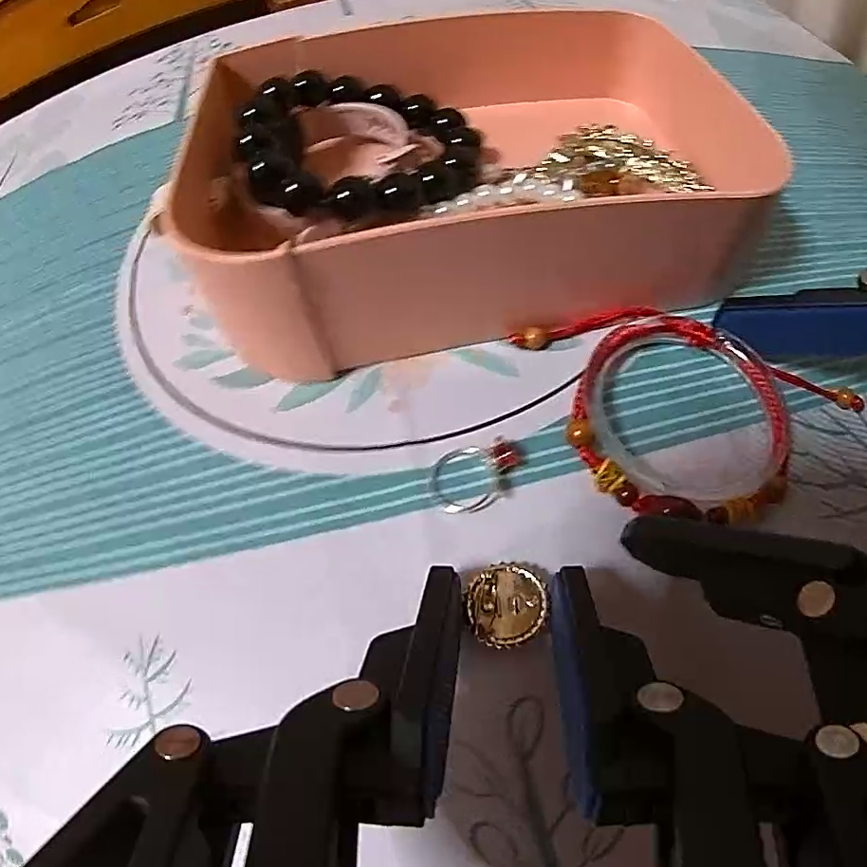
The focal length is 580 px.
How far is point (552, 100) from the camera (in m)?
0.222
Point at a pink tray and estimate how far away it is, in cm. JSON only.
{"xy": [322, 307], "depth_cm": 13.3}
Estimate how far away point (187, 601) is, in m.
0.127
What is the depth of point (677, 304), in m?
0.166
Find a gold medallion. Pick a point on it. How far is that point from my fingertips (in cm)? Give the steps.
Where the fingertips would meet: pixel (494, 591), depth ≈ 13.1 cm
Gold medallion: pixel (507, 599), depth ≈ 12.7 cm
Forward = object depth - fingertip depth = 12.7 - 13.1 = -0.4 cm
Right of the fingertips ≈ 0.3 cm
Down from the fingertips ≈ 0.1 cm
Distance = √(forward² + right² + down²) = √((-0.4)² + 0.3² + 0.1²) = 0.5 cm
